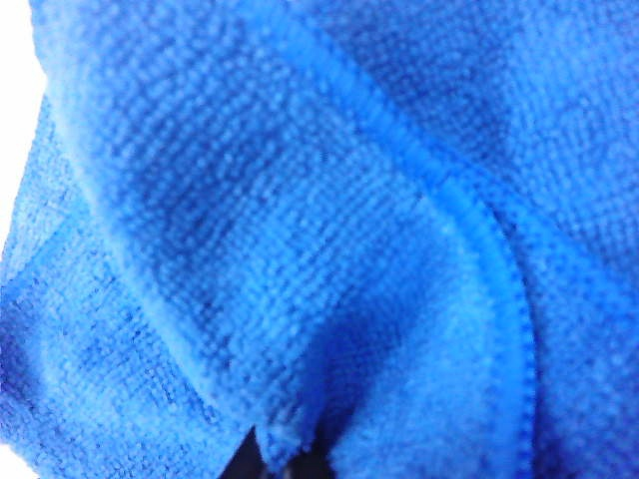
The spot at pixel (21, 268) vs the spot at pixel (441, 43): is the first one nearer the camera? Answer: no
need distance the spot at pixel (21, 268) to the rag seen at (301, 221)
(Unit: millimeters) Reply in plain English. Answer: Around 96 millimetres, point to point.
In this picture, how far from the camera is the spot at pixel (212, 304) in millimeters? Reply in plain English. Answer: Close to 89 millimetres.
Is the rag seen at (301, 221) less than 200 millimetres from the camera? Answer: yes
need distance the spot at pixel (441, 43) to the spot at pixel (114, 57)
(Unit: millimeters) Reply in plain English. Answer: Close to 54 millimetres.
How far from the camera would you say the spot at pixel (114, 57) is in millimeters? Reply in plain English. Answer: I'd estimate 73 millimetres.
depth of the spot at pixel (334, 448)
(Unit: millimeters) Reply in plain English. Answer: Maybe 87 millimetres.
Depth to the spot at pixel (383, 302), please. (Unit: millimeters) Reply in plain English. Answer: That's 88 millimetres.
